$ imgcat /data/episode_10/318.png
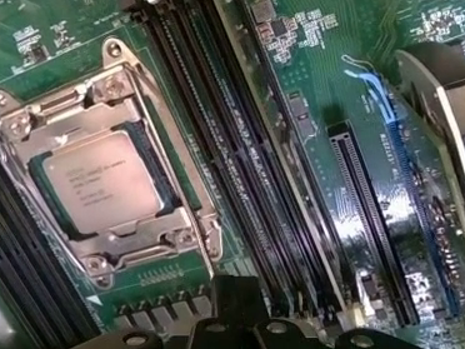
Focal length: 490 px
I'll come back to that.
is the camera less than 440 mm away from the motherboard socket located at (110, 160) yes
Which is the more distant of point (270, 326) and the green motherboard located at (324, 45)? the green motherboard located at (324, 45)
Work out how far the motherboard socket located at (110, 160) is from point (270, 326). 108 mm
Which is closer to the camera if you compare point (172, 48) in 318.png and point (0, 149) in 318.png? point (172, 48) in 318.png
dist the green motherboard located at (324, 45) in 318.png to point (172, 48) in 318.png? 55 mm
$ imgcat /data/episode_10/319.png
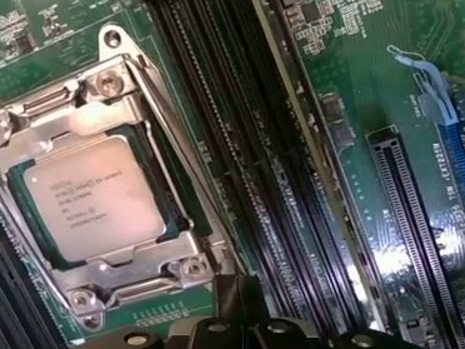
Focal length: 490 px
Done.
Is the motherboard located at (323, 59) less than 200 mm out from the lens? yes
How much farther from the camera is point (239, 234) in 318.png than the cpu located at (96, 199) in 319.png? 45 mm
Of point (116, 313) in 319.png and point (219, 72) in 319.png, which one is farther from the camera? point (116, 313) in 319.png
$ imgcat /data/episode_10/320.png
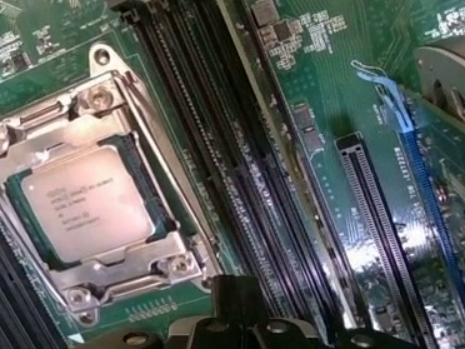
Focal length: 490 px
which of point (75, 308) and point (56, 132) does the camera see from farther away point (75, 308)
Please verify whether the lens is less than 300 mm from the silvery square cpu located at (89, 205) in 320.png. yes
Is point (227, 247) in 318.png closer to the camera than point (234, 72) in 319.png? no
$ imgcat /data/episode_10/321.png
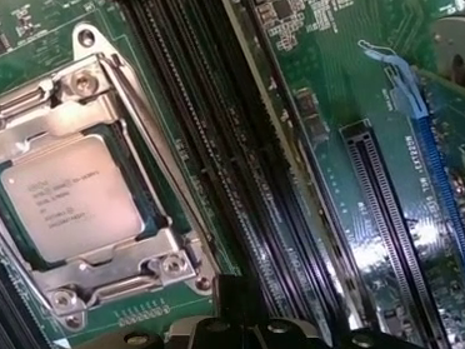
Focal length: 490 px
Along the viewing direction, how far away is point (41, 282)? 181 mm
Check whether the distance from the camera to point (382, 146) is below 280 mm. yes
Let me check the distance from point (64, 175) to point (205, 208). 49 mm
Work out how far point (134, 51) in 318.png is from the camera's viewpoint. 183 mm
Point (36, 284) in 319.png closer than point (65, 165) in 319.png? no
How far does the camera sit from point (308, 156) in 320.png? 174 mm
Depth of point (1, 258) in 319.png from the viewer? 186 mm
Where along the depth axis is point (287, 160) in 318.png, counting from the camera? 191 mm
